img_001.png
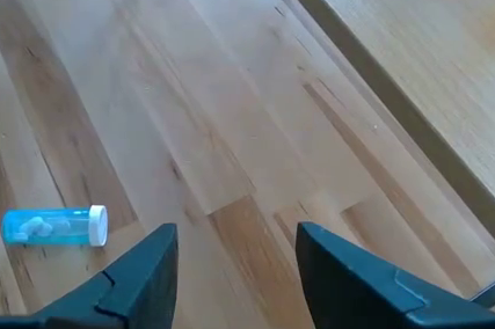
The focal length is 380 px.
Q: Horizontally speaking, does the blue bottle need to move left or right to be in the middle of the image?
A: right
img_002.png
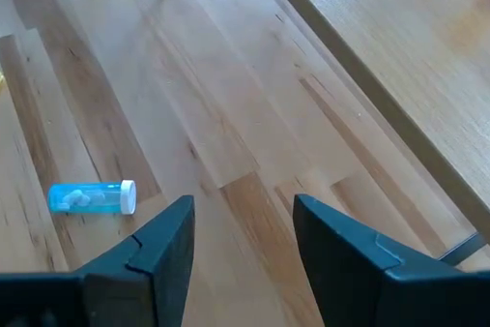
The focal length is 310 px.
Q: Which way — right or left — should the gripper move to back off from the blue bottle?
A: right
